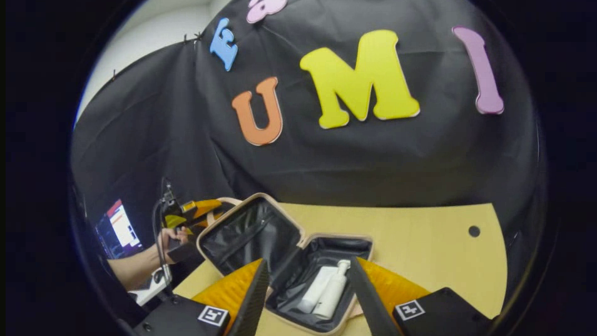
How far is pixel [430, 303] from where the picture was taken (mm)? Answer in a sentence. The estimated depth of pixel [430, 303] from the camera is 59mm.
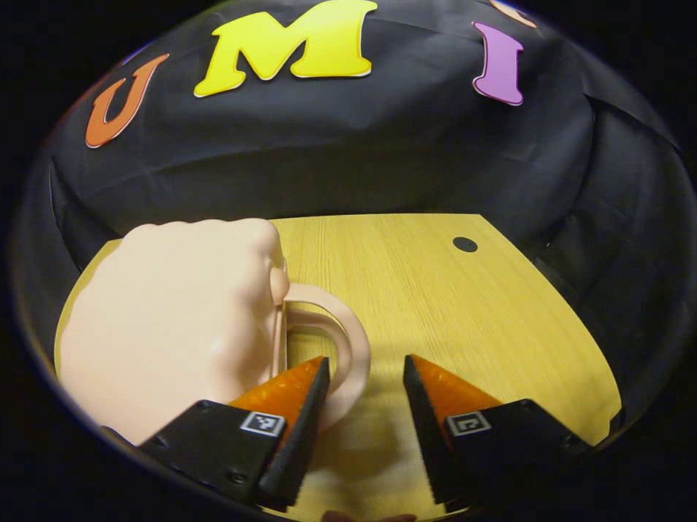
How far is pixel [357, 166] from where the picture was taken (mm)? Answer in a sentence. The estimated depth of pixel [357, 166] from the camera is 401mm.
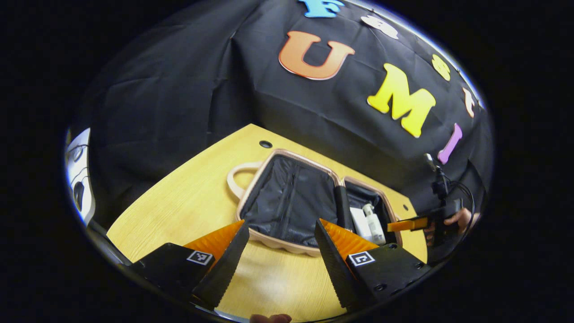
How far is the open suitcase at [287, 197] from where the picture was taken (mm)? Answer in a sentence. The estimated depth of the open suitcase at [287, 197] from the camera is 285mm.
